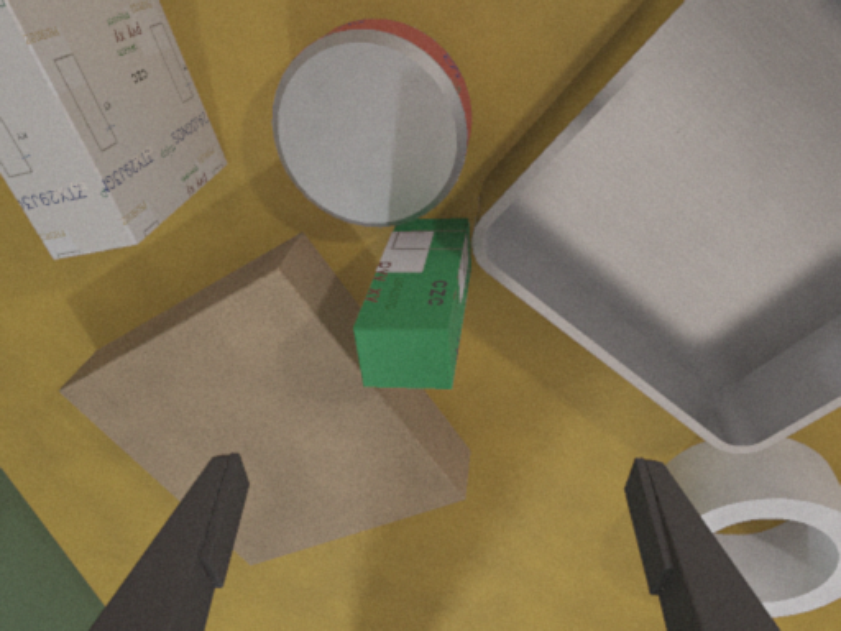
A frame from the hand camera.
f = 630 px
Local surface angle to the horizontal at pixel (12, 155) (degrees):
0
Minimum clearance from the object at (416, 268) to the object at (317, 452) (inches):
1.4
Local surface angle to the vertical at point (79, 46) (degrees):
0
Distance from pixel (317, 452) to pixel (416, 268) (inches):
5.8
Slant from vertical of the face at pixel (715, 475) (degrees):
0
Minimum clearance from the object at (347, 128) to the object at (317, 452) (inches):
1.4
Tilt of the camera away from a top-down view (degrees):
35
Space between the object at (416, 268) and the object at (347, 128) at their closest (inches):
0.4
